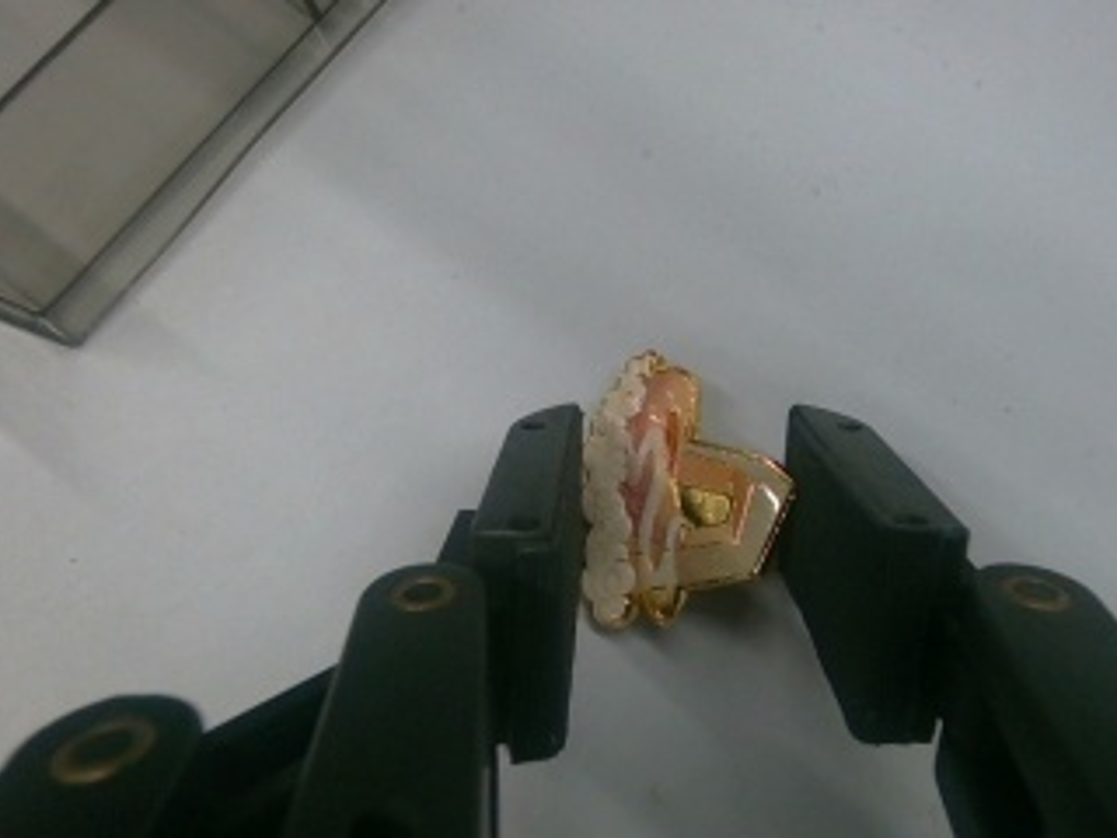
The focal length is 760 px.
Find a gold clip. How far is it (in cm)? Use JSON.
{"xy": [689, 497], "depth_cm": 10.1}
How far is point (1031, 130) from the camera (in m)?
0.12
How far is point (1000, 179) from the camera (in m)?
0.12
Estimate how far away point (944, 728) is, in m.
0.07
